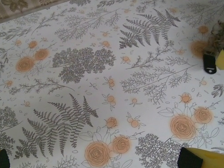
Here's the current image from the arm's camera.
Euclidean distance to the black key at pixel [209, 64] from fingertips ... 332 mm
